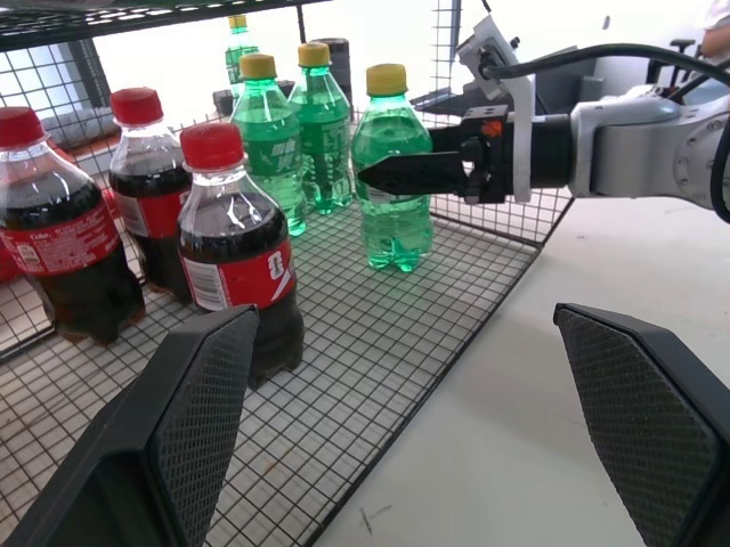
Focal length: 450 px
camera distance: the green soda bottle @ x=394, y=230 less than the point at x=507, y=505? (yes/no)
No.
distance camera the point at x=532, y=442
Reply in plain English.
The distance between the lens and the point at x=532, y=442 is 24.5 cm.
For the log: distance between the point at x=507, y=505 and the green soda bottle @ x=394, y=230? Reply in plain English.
The direct distance between the point at x=507, y=505 and the green soda bottle @ x=394, y=230 works out to 20.7 cm.
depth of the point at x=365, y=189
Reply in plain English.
The z-distance from the camera to the point at x=365, y=189 is 33.6 cm.
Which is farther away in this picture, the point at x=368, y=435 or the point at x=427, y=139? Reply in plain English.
Of the pair the point at x=368, y=435 and the point at x=427, y=139, the one farther out is the point at x=427, y=139.
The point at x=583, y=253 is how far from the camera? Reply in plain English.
The point at x=583, y=253 sits 39.1 cm from the camera.
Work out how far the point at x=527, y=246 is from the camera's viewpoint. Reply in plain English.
The z-distance from the camera to the point at x=527, y=246 is 40.3 cm.
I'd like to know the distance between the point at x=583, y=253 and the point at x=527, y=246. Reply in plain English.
The distance separating the point at x=583, y=253 and the point at x=527, y=246 is roughly 4.7 cm.
